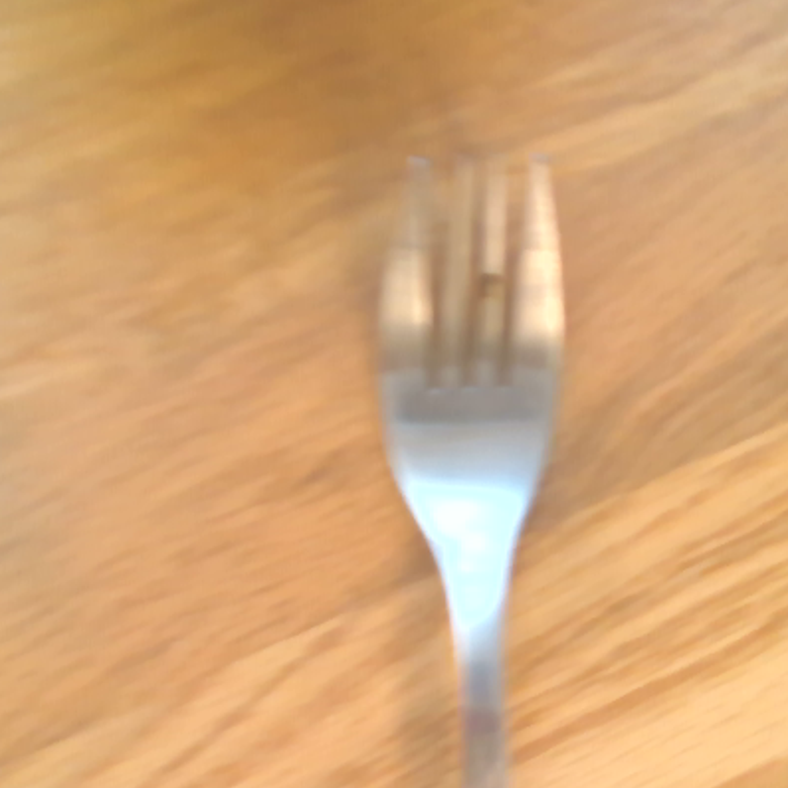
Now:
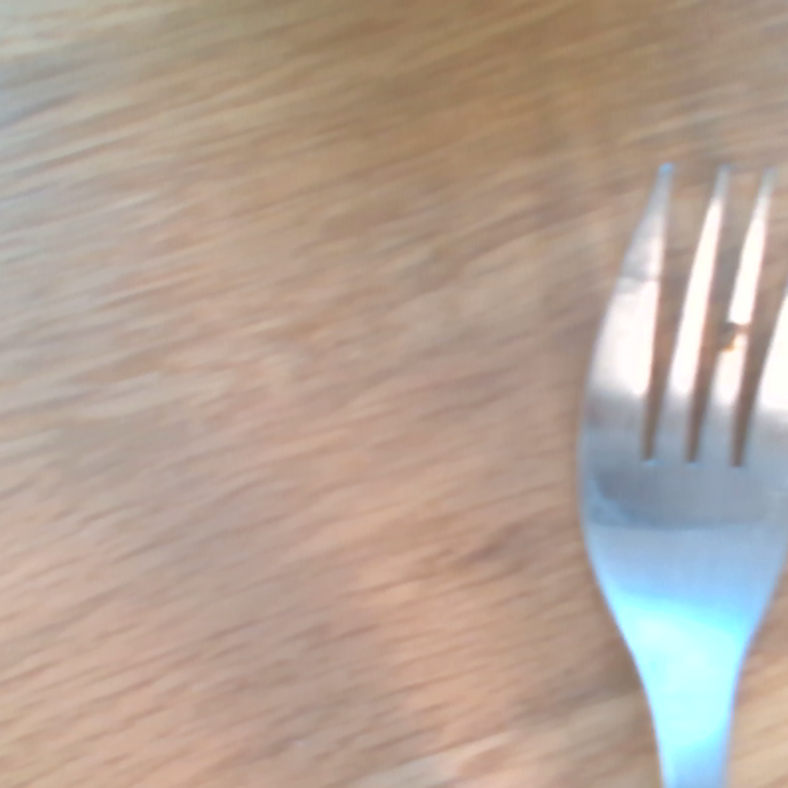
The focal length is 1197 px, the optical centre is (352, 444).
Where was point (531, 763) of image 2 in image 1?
[366, 639]
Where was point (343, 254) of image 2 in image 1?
[178, 252]
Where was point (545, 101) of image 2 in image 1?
[326, 119]
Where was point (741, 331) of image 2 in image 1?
[497, 282]
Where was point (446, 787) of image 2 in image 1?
[296, 664]
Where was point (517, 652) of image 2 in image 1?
[347, 552]
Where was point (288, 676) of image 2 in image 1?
[165, 590]
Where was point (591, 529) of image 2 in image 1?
[391, 450]
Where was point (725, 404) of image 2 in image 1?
[489, 340]
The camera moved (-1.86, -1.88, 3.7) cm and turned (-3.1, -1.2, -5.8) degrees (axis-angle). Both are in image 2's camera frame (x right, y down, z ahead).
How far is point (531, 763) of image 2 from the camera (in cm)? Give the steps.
Same point in image 1: (366, 639)
Lens distortion: small
With the camera's turn undone = (366, 639) rotated by (3.1, 1.2, 5.8) degrees = (374, 575)
Disparity in y = 575 - 763 = -188 px
Pixels from centre = 575 - 444 = 131 px
Depth = (focal length · move down - pixels from centre · move ahead) / disparity = (1197 · (-1.88) - 131 · 3.7) / (-188) = (-2250.36 - 484.7) / (-188) = -2735.06 / (-188) = 14.5 cm
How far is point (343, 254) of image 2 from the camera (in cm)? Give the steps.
Same point in image 1: (178, 252)
Lens distortion: small
With the camera's turn undone = (178, 252) rotated by (3.1, 1.2, 5.8) degrees = (226, 170)
Disparity in x = 226 - 343 = -117 px
Pixels from centre = 226 - 352 = -126 px
Depth = (focal length · move right - pixels from centre · move ahead) / disparity = (1197 · (-1.86) - (-126) · 3.7) / (-117) = (-2226.42 - (-466.2)) / (-117) = -1760.22 / (-117) = 15.0 cm
